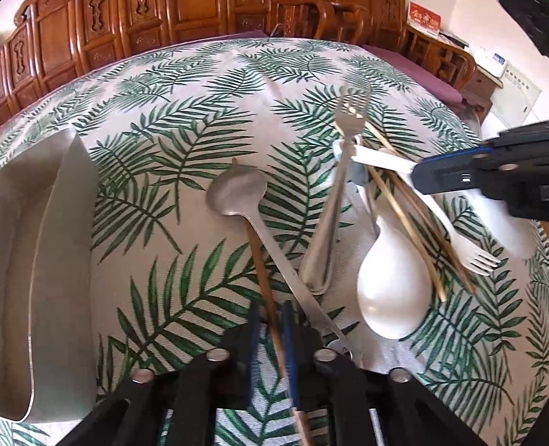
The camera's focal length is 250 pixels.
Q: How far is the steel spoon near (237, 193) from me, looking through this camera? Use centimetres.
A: Its depth is about 16.5 cm.
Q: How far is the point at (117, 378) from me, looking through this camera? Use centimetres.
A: Its depth is about 9.5 cm.
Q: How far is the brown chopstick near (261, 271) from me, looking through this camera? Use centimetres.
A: Its depth is about 14.0 cm.
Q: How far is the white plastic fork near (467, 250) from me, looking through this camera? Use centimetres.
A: Its depth is about 15.2 cm.
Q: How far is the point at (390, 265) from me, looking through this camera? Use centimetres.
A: Its depth is about 12.4 cm.
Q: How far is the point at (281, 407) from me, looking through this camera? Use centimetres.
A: Its depth is about 9.8 cm.
